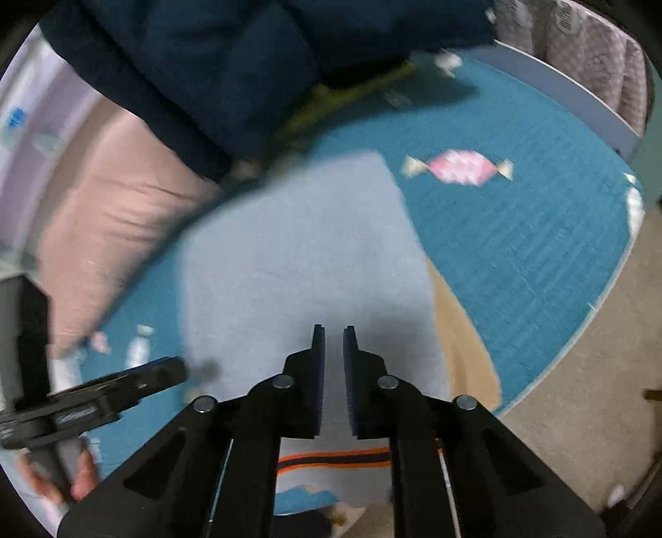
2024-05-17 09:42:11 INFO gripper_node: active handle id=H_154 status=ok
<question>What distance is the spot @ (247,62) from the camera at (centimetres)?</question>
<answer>17.2 cm</answer>
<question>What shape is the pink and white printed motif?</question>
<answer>A wrapped candy</answer>
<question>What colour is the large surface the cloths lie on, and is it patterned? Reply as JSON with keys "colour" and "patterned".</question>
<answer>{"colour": "blue", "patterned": true}</answer>
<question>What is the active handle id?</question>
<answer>The id is H_154</answer>
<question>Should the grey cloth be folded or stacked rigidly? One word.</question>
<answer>Folded</answer>
